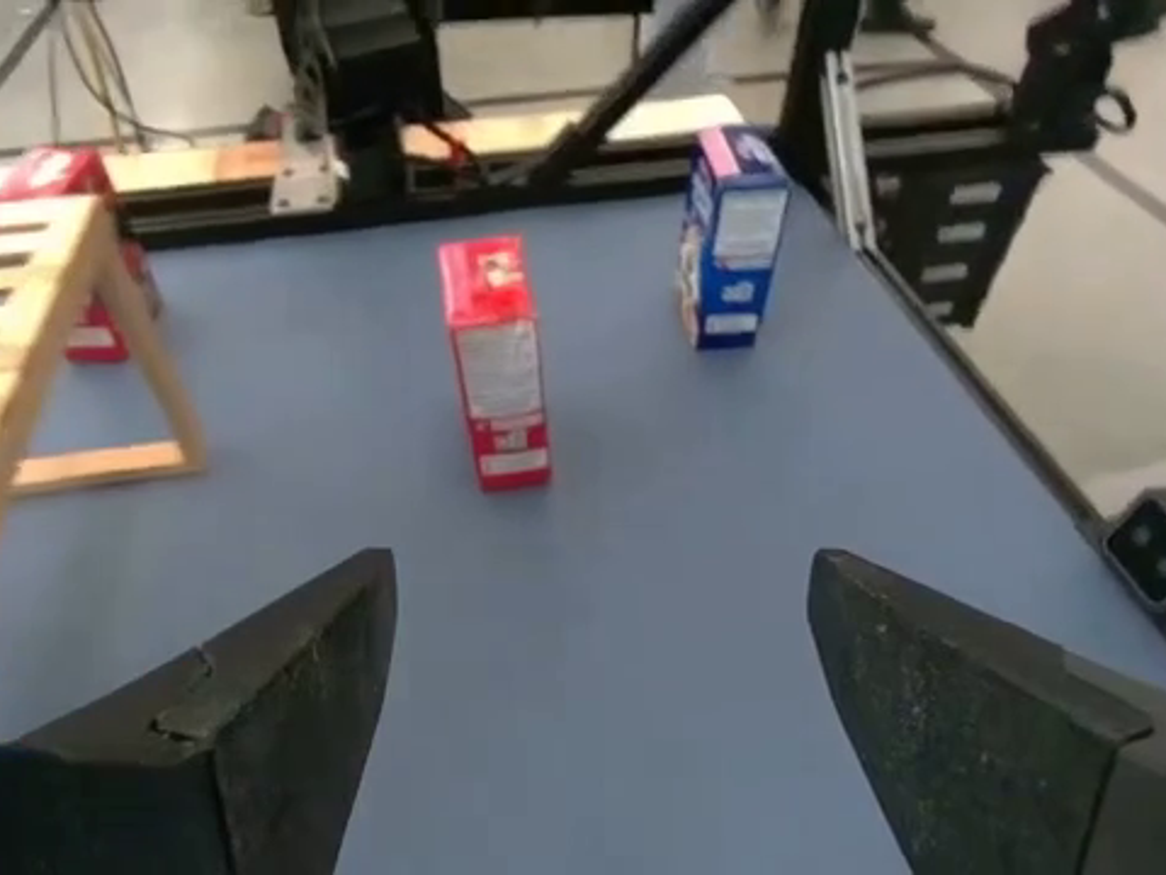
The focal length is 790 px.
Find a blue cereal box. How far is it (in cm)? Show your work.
Pixel: (734, 207)
Opposite edges: (712, 348), (749, 128)
Span in pixels = sqrt((749 - 712)^2 + (348 - 128)^2) = 223 px
Actual span ≈ 13.5 cm
Distance from the camera = focal length * actual span / span in pixels = 790 * 13.5 / 223 = 47.8 cm
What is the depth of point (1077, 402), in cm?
162.6
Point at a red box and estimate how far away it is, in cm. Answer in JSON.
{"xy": [487, 292], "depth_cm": 36.7}
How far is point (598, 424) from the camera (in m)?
0.477
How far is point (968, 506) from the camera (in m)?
0.428
